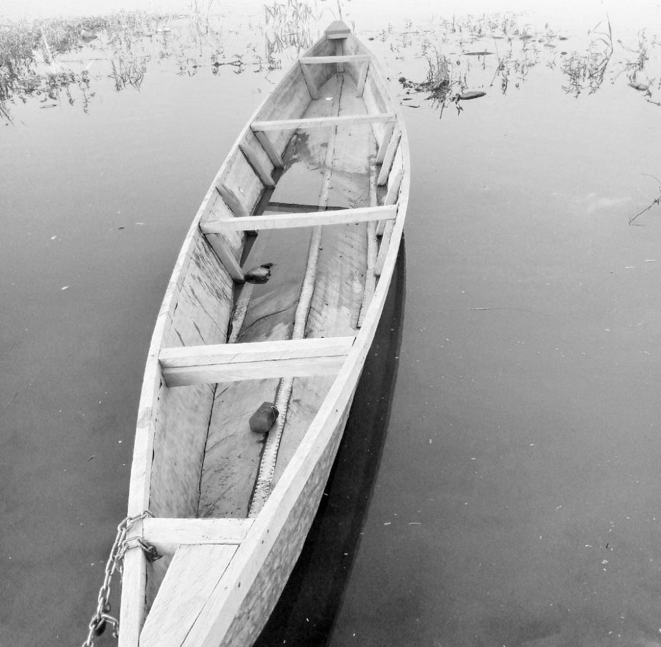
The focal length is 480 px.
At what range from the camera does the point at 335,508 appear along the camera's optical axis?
286 centimetres

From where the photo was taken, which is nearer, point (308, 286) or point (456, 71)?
point (308, 286)

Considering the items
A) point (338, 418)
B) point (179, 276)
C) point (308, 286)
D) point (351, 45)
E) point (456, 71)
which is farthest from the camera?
point (456, 71)

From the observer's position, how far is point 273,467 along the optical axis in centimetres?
255

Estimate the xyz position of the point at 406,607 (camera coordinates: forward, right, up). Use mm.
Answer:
(2439, 392, -1458)

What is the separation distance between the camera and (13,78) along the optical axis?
10.1 m

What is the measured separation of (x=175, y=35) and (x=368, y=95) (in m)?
8.87

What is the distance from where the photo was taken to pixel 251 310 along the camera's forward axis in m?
3.84

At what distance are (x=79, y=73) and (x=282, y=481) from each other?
11665 mm

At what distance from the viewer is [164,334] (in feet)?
8.90

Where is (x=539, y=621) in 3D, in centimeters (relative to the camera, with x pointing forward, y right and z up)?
(236, 104, -148)

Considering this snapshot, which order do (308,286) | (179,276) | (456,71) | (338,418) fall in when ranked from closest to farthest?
(338,418)
(179,276)
(308,286)
(456,71)

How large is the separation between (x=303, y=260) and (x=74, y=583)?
2.88 meters

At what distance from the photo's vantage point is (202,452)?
8.96 ft

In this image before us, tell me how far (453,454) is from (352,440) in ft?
2.21

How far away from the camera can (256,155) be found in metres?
5.39

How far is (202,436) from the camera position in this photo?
280 centimetres

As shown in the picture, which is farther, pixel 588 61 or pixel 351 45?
pixel 588 61

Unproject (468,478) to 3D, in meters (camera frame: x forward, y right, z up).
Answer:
(3.00, 0.87, -0.98)

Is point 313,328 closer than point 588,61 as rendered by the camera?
Yes

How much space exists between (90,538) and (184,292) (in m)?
1.58

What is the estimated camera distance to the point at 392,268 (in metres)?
3.23

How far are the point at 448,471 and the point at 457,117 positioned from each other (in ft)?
20.8
